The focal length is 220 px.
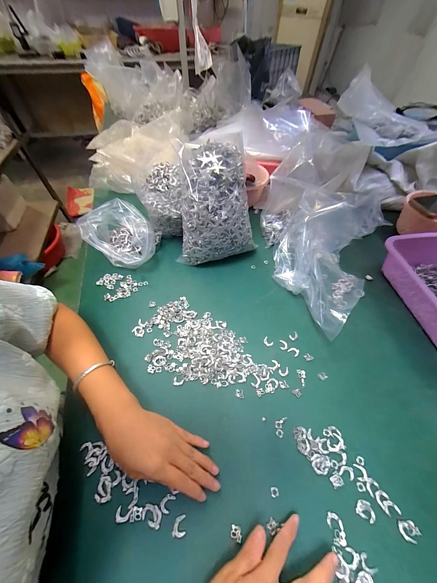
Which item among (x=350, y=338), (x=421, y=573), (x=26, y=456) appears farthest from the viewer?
(x=350, y=338)

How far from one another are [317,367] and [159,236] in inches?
18.03

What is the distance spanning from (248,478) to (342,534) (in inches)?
4.75

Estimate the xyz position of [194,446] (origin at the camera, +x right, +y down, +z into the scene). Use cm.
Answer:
(-3.3, 21.3, 29.8)

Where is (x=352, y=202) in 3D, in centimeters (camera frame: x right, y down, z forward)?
(28.7, -19.0, 46.6)

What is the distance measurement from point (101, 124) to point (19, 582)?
1.859 meters

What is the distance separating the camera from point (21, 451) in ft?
0.582

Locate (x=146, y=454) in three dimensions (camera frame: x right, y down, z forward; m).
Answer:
(-0.083, 0.189, 0.253)

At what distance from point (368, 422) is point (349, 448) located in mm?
52

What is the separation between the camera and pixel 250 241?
0.499m

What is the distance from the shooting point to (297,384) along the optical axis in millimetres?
366

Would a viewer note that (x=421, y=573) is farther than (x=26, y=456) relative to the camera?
Yes

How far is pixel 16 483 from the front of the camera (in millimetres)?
169

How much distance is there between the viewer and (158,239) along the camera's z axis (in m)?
0.549

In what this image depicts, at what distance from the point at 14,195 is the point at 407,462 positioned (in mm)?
2056

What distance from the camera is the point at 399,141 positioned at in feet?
1.819

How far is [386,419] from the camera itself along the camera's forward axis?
0.336m

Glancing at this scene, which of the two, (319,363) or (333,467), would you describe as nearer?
(333,467)

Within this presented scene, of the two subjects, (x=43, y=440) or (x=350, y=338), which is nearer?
(x=43, y=440)

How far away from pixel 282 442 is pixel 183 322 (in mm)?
253

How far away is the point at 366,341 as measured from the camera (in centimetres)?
41.6

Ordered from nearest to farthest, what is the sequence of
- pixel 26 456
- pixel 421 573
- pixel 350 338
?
pixel 26 456 → pixel 421 573 → pixel 350 338

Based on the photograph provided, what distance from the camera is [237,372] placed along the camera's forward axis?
373 millimetres
